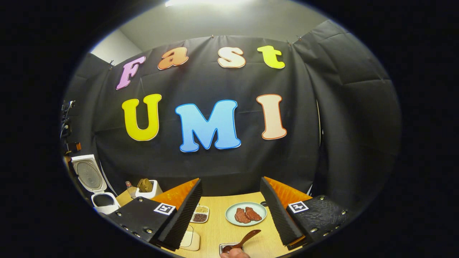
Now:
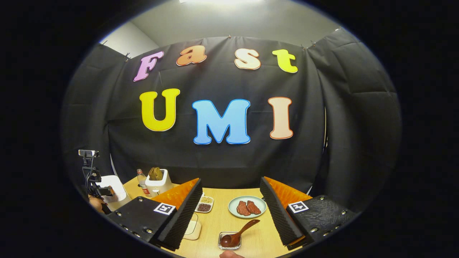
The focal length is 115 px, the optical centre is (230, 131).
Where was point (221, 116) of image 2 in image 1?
[206, 119]
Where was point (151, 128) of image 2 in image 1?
[135, 137]
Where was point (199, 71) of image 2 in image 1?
[181, 74]
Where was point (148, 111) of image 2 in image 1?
[131, 120]
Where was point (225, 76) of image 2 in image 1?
[208, 77]
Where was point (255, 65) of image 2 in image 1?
[240, 62]
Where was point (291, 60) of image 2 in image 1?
[277, 56]
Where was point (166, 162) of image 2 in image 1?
[155, 173]
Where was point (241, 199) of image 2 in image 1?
[238, 206]
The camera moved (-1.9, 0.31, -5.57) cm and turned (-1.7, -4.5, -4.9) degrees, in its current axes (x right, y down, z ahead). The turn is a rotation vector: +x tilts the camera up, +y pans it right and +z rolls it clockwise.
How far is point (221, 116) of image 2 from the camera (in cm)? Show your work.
Same point in image 1: (206, 119)
Lens distortion: small
Without the rotation = (206, 119) rotated by (1.7, 4.5, 4.9) degrees = (216, 114)
Shift in x = 216 - 221 = -5 px, too small to triangulate
Depth by eye: about 69.7 cm
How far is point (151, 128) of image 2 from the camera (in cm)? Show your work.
Same point in image 1: (135, 137)
Lens distortion: too large to triangulate
Depth by eye: about 67.0 cm
